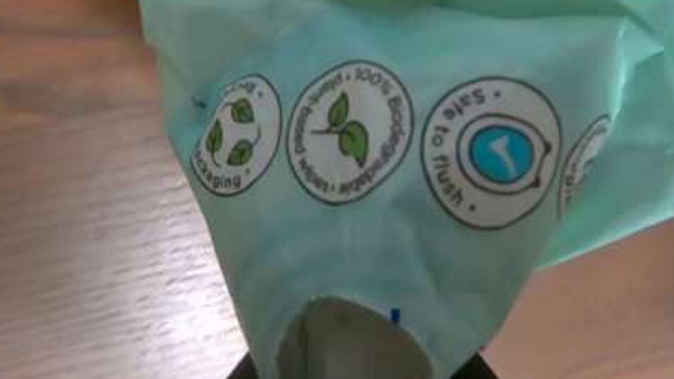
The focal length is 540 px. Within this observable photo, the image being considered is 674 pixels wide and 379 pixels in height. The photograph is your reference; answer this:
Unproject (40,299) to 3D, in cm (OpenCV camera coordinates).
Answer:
(-9.1, 3.4, 16.7)

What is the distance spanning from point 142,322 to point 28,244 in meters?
0.043

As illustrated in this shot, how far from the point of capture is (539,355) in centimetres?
23.3

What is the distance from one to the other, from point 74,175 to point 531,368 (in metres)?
0.197

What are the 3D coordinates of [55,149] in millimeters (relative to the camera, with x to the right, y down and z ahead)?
(-80, -12, 153)

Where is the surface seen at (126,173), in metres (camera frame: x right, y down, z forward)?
(-0.062, -0.005, 0.160)

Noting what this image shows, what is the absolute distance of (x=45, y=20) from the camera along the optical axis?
5.55 inches

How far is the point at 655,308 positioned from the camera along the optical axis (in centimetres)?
24.2

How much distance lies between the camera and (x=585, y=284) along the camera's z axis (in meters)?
0.226

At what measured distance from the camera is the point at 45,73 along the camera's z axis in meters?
0.145

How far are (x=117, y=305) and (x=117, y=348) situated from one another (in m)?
0.016

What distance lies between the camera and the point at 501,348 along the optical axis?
22.6 cm

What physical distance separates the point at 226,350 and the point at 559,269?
0.135 meters

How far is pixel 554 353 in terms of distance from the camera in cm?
23.6

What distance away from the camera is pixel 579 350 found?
9.41 inches

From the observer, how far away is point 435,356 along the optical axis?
71 millimetres

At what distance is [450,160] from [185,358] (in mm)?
141

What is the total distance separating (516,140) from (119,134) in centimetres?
11.7
